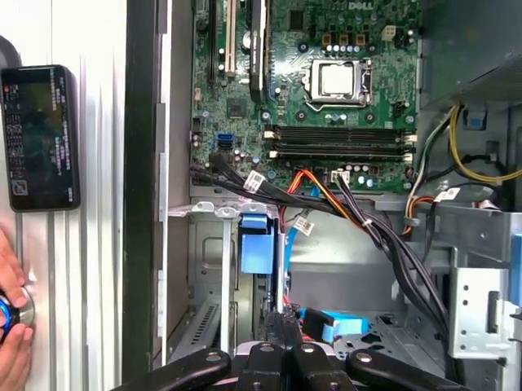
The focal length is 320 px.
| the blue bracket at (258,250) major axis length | 0.04 m |
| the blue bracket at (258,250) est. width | 0.02 m |
